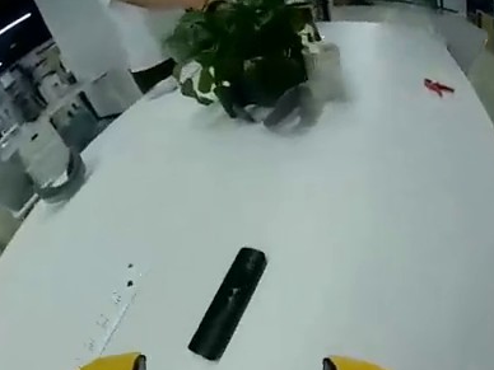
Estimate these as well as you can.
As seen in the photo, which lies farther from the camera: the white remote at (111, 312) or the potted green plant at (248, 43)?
Probably the potted green plant.
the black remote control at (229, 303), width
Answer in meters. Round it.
My estimate is 0.04 m.
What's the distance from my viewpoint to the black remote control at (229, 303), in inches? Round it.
Depth: 12 in.
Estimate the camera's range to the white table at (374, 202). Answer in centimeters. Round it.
Somewhere near 35 cm.
